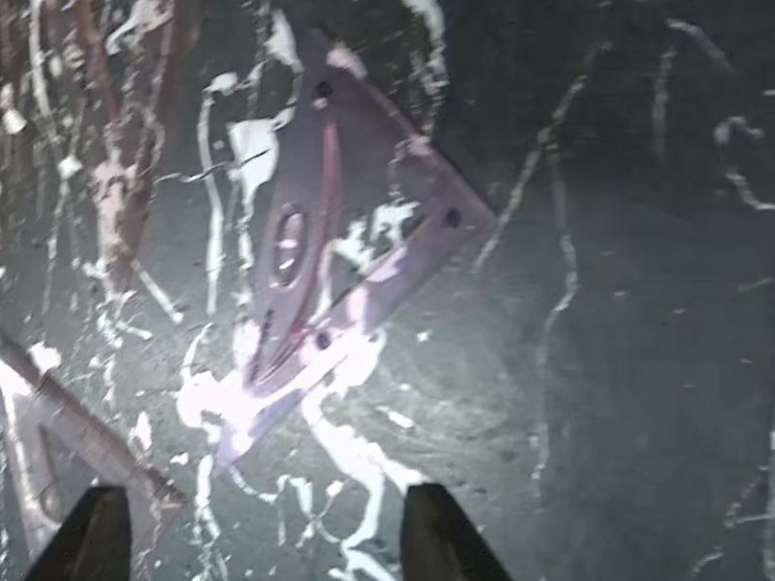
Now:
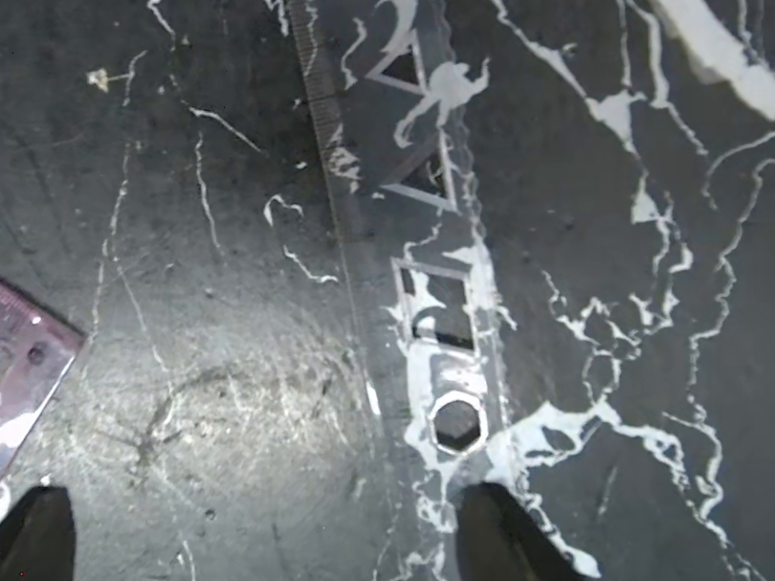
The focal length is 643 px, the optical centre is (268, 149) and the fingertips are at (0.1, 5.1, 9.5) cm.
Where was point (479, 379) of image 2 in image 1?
out of view
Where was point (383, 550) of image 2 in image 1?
[751, 485]
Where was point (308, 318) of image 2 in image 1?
[736, 241]
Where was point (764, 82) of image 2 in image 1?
out of view
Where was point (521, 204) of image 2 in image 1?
out of view
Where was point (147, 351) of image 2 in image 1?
[559, 238]
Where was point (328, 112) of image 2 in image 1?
out of view
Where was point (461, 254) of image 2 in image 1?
out of view
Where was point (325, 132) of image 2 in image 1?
out of view
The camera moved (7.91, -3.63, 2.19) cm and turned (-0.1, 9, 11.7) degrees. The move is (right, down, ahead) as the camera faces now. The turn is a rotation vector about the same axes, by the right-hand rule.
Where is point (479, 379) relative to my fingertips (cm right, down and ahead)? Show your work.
In image 1: out of view, so can't triangulate
Depth by eye ~ 14.5 cm
Right of the camera ~ 4.8 cm
Down from the camera ~ 4.8 cm
Offset = (right, down, depth) - fingertips = (4.8, 4.8, 14.5) - (0.1, 5.1, 9.5) = (4.7, -0.3, 5.0) cm
Between the fingers? no
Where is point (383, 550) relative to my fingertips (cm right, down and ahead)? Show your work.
In image 1: (751, 485)
Lens distortion: small
With the camera's turn undone = (751, 485) rotated by (0.1, -9, -11.7) degrees = (659, 365)
Parallax in x = 659 - 383 = 276 px
Pixels from centre = 659 - 268 = 391 px
Depth = (focal length * move right - pixels from centre * move ahead) / parallax = (643 * 7.91 - 391 * 2.19) / 276 = (5086.13 - 856.29) / 276 = 4229.84 / 276 = 15.3 cm
Right of the camera ~ 2.7 cm
Down from the camera ~ 8.9 cm
Offset = (right, down, depth) - fingertips = (2.7, 8.9, 15.3) - (0.1, 5.1, 9.5) = (2.6, 3.8, 5.8) cm
Between the fingers? no
